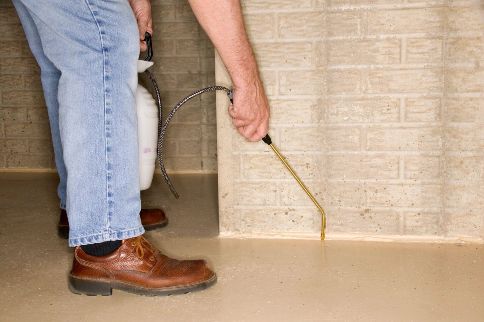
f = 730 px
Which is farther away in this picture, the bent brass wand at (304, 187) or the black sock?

The bent brass wand

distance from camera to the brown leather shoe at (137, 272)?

1.5 meters

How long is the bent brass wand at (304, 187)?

0.3 meters

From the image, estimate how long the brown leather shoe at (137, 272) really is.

0.3 meters

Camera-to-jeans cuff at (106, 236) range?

1.5 meters

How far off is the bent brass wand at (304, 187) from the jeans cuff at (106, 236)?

0.6 meters

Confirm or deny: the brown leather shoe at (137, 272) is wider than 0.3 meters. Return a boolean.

False

